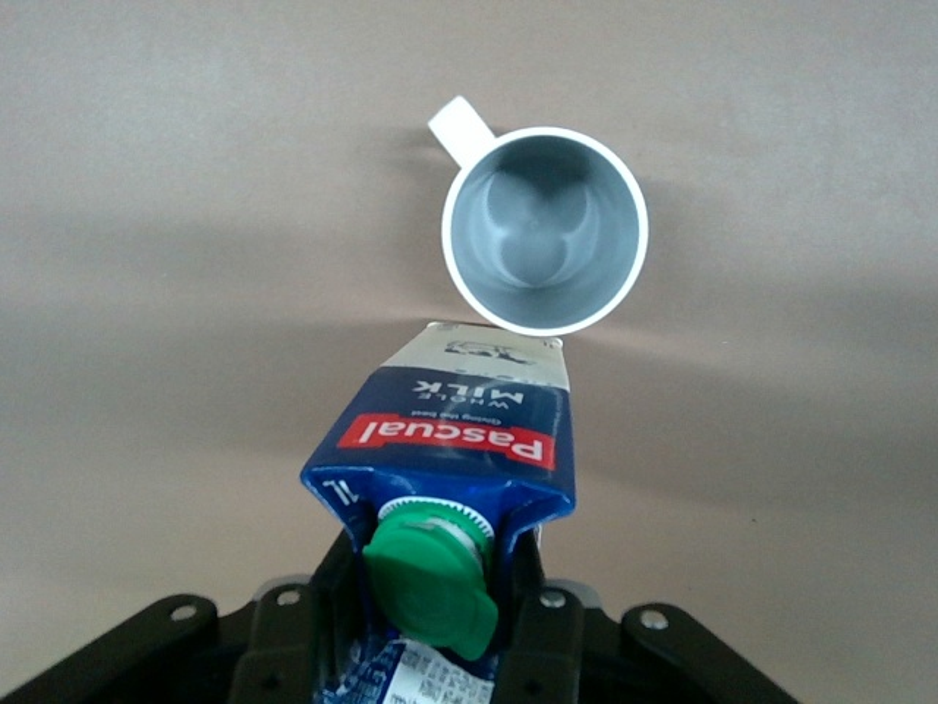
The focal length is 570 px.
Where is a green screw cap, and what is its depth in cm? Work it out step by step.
Position in the image: (428, 553)
Endpoints: (410, 637), (461, 506)
Size in the image = sqrt((461 - 410)**2 + (637 - 506)**2) = 141 px
Actual size ~ 3.3 cm
Distance = focal length * actual size / size in the image = 570 * 3.3 / 141 = 13.3 cm
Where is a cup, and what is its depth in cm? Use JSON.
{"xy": [545, 213], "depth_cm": 31.2}
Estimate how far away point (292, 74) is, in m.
0.305
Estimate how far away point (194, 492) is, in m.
0.385
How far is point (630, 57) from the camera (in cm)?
29.2
